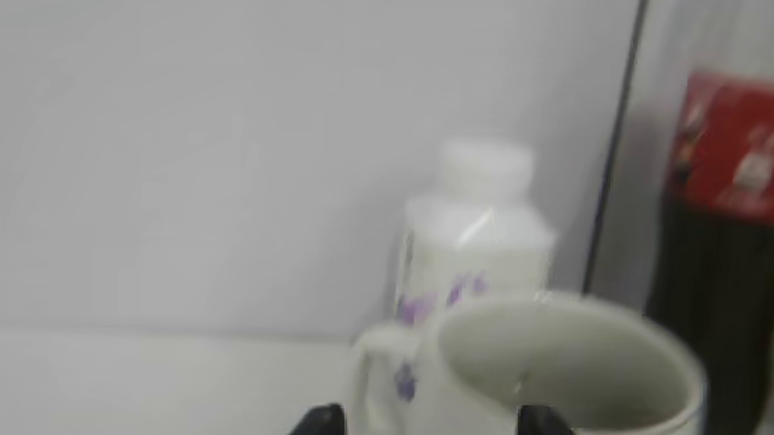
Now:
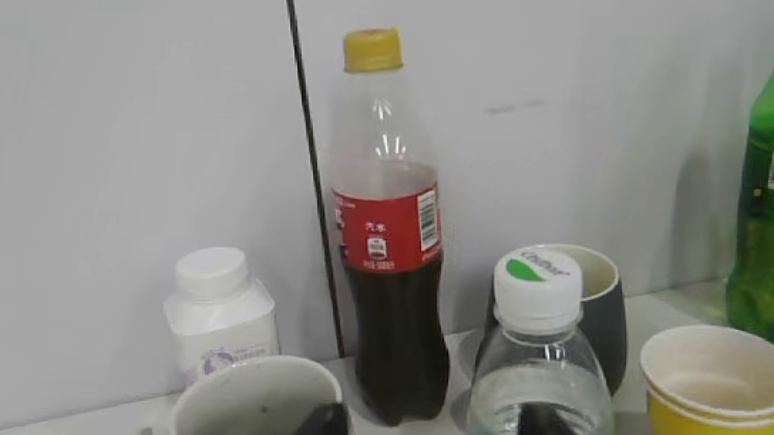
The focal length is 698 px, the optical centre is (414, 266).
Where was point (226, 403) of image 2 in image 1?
[487, 347]
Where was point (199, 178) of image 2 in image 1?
[476, 58]
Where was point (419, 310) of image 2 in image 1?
[773, 292]
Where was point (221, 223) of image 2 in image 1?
[483, 129]
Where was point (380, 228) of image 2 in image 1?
[771, 142]
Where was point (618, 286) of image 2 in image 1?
out of view
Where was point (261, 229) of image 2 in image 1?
[529, 149]
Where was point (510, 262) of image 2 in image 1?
out of view
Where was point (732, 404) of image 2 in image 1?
out of view
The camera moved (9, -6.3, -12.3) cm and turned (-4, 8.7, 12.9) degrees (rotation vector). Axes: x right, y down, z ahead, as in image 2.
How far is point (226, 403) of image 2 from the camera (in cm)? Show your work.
In image 1: (487, 347)
Lens distortion: small
Without the rotation = (487, 347) rotated by (4, -8.7, -12.9) degrees = (392, 292)
Parallax in x = 392 - 226 = 166 px
Pixels from centre = 392 - 414 = -22 px
Depth = (focal length * move right - pixels from centre * move ahead) / parallax = (698 * 9 - (-22) * (-12.3)) / 166 = (6282 - 270.6) / 166 = 6011.4 / 166 = 36.2 cm
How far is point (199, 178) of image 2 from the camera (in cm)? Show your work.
In image 1: (476, 58)
Lens distortion: small
Without the rotation = (476, 58) rotated by (4, -8.7, -12.9) degrees = (316, 6)
Parallax in y = 6 - 178 = -172 px
Pixels from centre = 6 - 266 = -260 px
Depth = (focal length * move down - pixels from centre * move ahead) / parallax = (698 * (-6.3) - (-260) * (-12.3)) / (-172) = (-4397.4 - 3198) / (-172) = -7595.4 / (-172) = 44.2 cm
